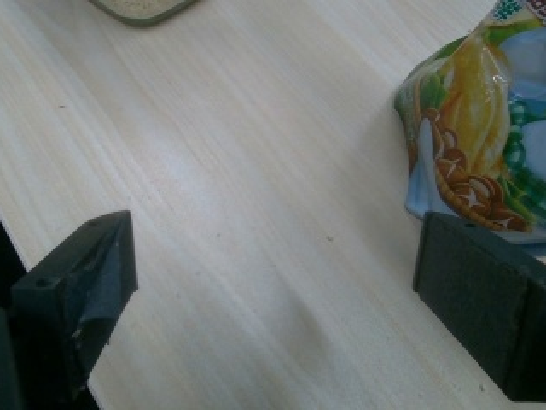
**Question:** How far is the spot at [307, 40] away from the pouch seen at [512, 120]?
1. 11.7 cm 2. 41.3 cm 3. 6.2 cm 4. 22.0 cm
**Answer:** 1.

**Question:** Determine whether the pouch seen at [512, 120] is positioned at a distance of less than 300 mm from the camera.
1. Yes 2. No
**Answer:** 1.

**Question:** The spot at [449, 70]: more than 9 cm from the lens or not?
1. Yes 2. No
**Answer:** 1.

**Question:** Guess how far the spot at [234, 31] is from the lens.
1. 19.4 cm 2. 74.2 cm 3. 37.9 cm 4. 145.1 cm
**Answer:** 1.

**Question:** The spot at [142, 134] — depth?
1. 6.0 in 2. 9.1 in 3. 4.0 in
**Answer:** 1.

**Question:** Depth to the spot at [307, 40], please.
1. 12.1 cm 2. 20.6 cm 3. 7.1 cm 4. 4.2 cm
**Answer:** 2.

